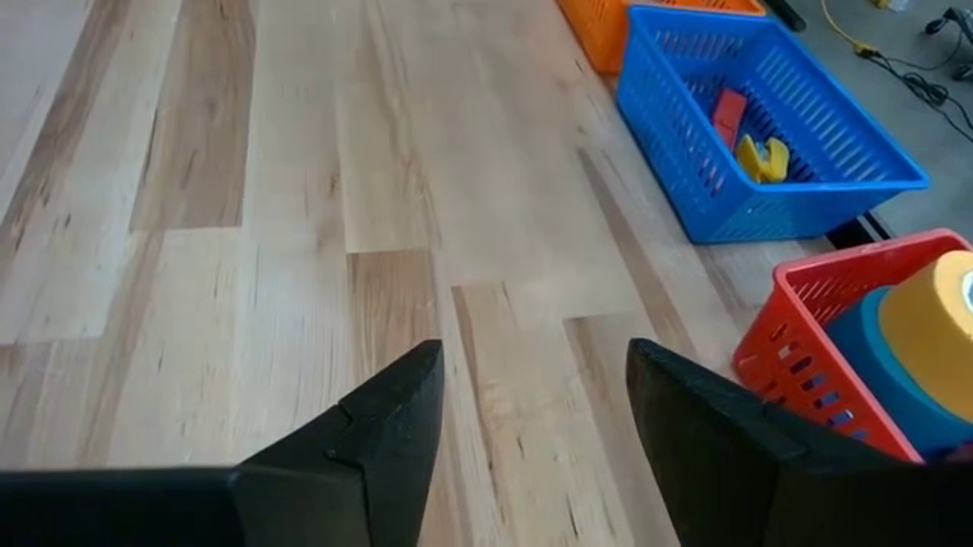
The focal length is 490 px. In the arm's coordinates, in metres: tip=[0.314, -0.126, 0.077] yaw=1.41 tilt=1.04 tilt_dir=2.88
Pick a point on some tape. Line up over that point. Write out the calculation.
Tape: pixel (928, 306)
Going straight down, the gripper lands at: (483, 474)
Error right in the picture ≈ 0.144 m
Error up in the picture ≈ 0.043 m
Picture right, in the arm's axes = (cos(yaw), sin(yaw)) = (cos(1.41), sin(1.41)) = (0.160, 0.987)
Picture up, in the arm's axes = (-sin(yaw), cos(yaw)) = (-0.987, 0.160)
Move = error right × picture right + error up × picture up = 0.144 × (0.160, 0.987) + 0.043 × (-0.987, 0.160) = (-0.019, 0.149) m
Target = tip + move = (0.314, -0.126) + (-0.019, 0.149) = (0.295, 0.023) m
Length of the move = √((-0.019)² + 0.149²) = 0.150 m
Lined up before the move (within 0.02 m)? 0.150 ≥ 0.02, so no
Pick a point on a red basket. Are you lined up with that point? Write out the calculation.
Red basket: pixel (792, 366)
Going straight down, the gripper lands at: (483, 474)
Error right in the picture ≈ 0.114 m
Error up in the picture ≈ 0.036 m
Picture right, in the arm's axes = (cos(yaw), sin(yaw)) = (cos(1.41), sin(1.41)) = (0.160, 0.987)
Picture up, in the arm's axes = (-sin(yaw), cos(yaw)) = (-0.987, 0.160)
Move = error right × picture right + error up × picture up = 0.114 × (0.160, 0.987) + 0.036 × (-0.987, 0.160) = (-0.017, 0.118) m
Target = tip + move = (0.314, -0.126) + (-0.017, 0.118) = (0.297, -0.008) m
Length of the move = √((-0.017)² + 0.118²) = 0.119 m
Lined up (within 0.02 m)? 0.119 ≥ 0.02, so no
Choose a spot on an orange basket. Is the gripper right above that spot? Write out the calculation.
Orange basket: pixel (593, 32)
Going straight down, the gripper lands at: (483, 474)
Error right in the picture ≈ 0.067 m
Error up in the picture ≈ 0.288 m
Picture right, in the arm's axes = (cos(yaw), sin(yaw)) = (cos(1.41), sin(1.41)) = (0.160, 0.987)
Picture up, in the arm's axes = (-sin(yaw), cos(yaw)) = (-0.987, 0.160)
Move = error right × picture right + error up × picture up = 0.067 × (0.160, 0.987) + 0.288 × (-0.987, 0.160) = (-0.274, 0.112) m
Target = tip + move = (0.314, -0.126) + (-0.274, 0.112) = (0.040, -0.014) m
Length of the move = √((-0.274)² + 0.112²) = 0.296 m
Lined up (within 0.02 m)? 0.296 ≥ 0.02, so no
